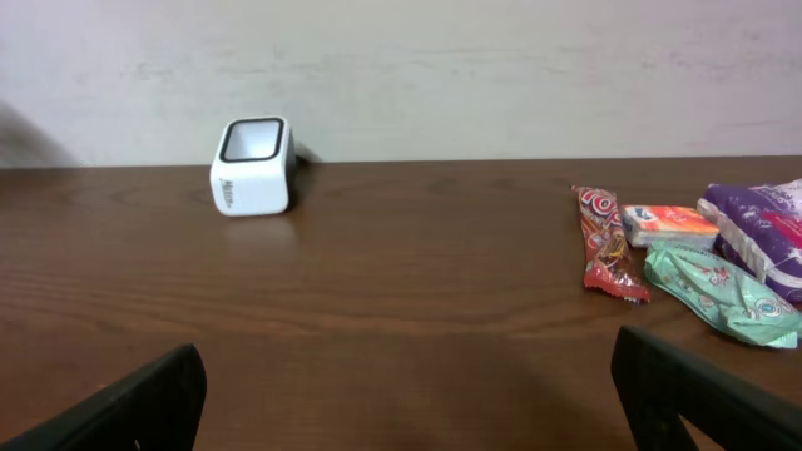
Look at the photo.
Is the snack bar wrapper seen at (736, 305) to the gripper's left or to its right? Right, that's it.
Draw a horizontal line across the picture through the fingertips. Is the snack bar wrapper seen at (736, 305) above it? Yes.
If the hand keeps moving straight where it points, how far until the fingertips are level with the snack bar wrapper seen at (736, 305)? 17.2 cm.
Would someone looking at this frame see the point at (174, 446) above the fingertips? No.
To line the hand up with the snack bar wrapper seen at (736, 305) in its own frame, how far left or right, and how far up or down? It's 24.5 cm right and 10.4 cm down in the gripper's frame.
